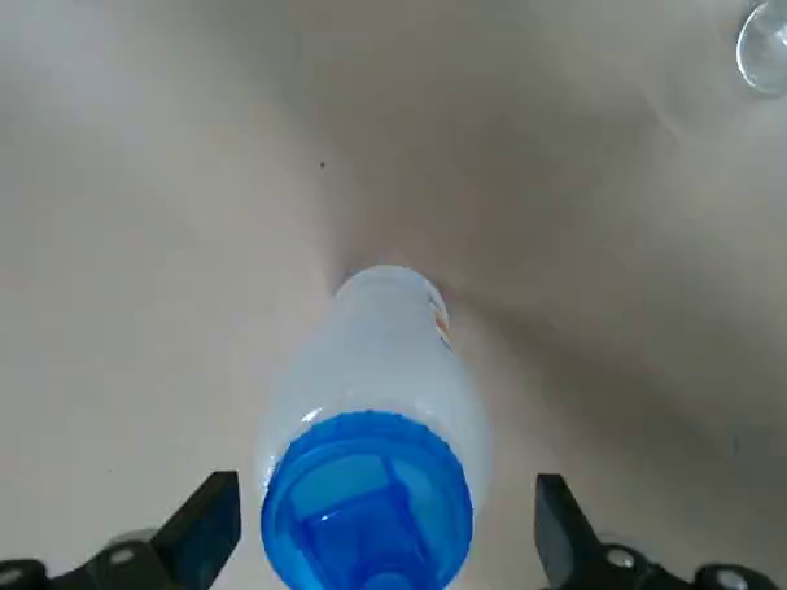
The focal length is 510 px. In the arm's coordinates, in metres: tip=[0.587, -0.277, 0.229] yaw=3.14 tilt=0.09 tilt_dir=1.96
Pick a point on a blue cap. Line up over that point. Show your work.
Blue cap: pixel (366, 507)
Going straight down, the gripper lands at: (390, 481)
Offset right in the picture ~ -0.006 m
Offset up in the picture ~ 0.004 m
Picture right, in the arm's axes = (cos(yaw), sin(yaw)) = (cos(3.14), sin(3.14)) = (-1.000, 0.002)
Picture up, in the arm's axes = (-sin(yaw), cos(yaw)) = (-0.002, -1.000)
Move = offset right * picture right + offset up * picture up = -0.006 * (-1.000, 0.002) + 0.004 * (-0.002, -1.000) = (0.006, -0.004) m
Target = tip + move = (0.587, -0.277) + (0.006, -0.004) = (0.593, -0.281) m
Distance to move = sqrt(0.006**2 + (-0.004)**2) = 0.007 m
Lined up already (within 0.02 m)? 0.007 < 0.02, so yes
